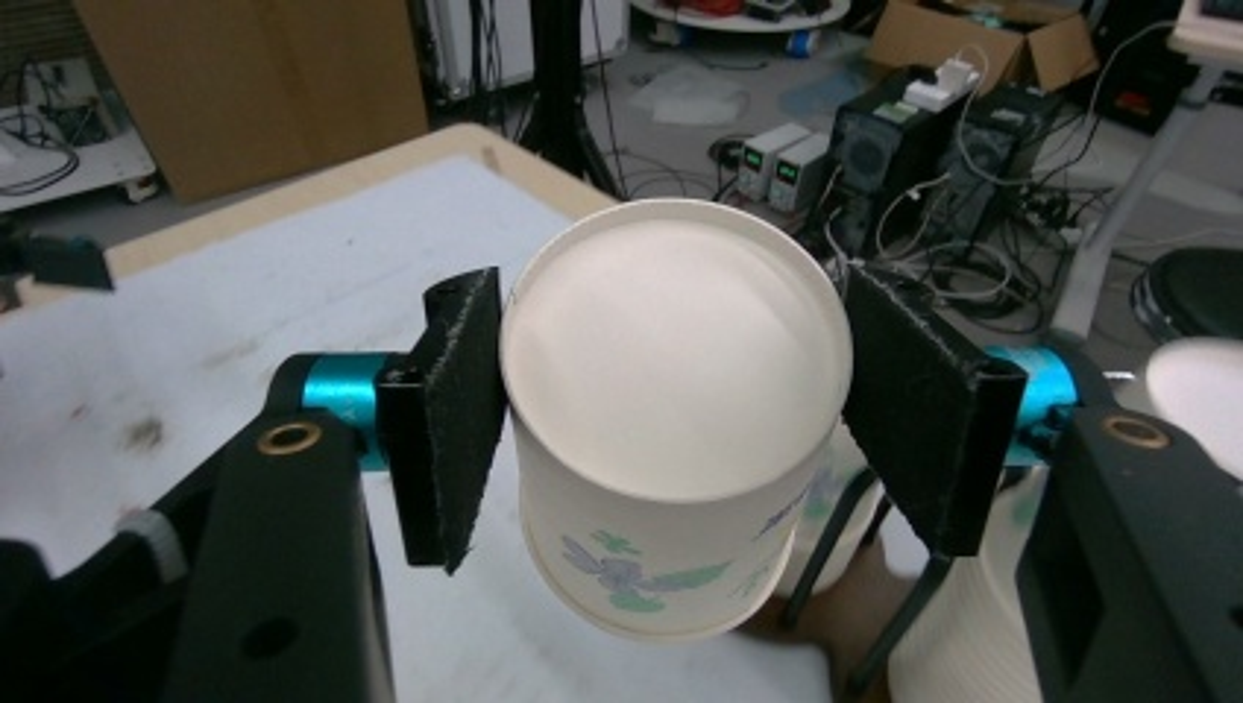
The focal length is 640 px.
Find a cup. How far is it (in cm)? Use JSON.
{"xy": [675, 332], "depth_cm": 10.0}
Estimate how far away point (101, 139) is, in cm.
176.7
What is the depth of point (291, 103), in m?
1.678
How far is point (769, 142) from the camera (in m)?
1.783
